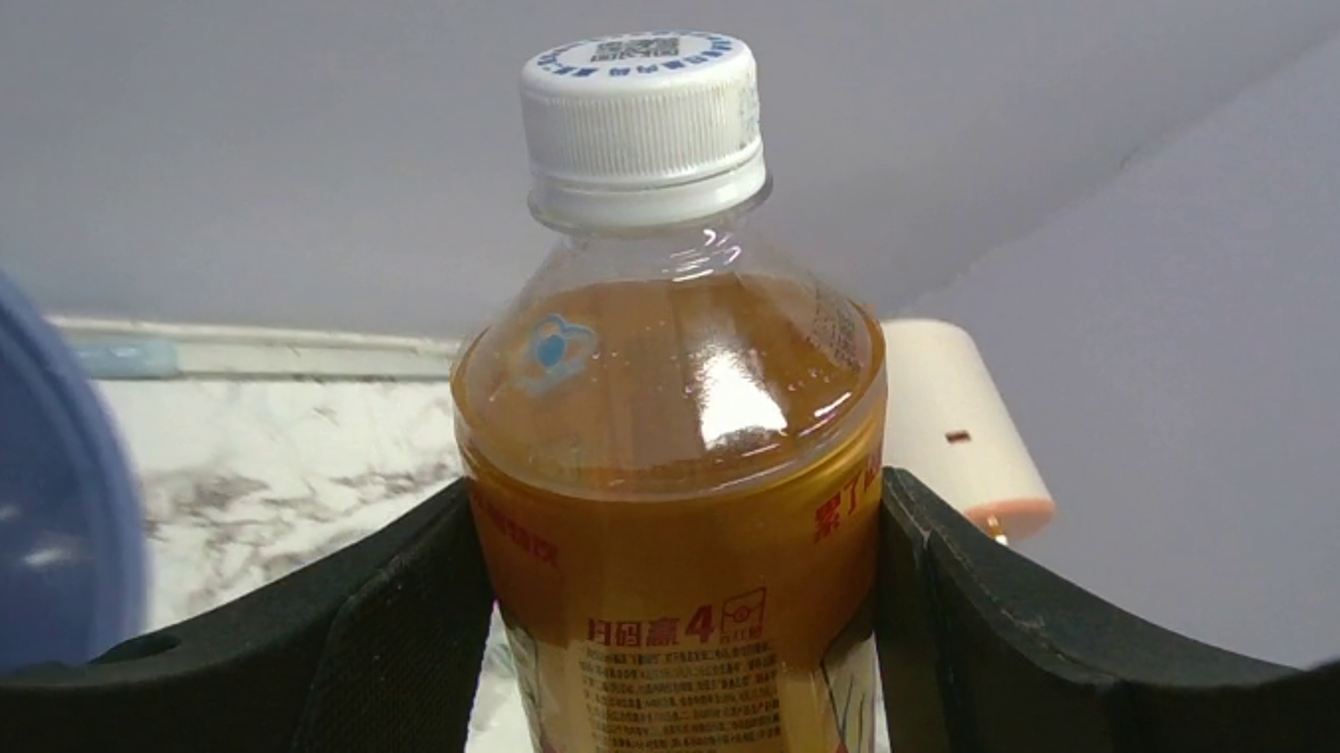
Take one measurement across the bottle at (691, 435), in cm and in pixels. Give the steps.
Physical size ≈ 6.0 cm
Edge pixels: (458, 435), (881, 435)
Apparent size = 881 - 458 = 423 px
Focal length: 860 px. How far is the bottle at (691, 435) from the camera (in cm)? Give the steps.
Distance from the camera = focal length × physical size / apparent size = 860 × 6.0 / 423 = 12.2 cm
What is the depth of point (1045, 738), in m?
0.07
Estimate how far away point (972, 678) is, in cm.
8.6
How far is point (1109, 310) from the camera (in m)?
0.89
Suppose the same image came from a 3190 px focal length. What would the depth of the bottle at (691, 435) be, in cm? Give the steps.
Distance from the camera = focal length × physical size / apparent size = 3190 × 6.0 / 423 = 45.2 cm
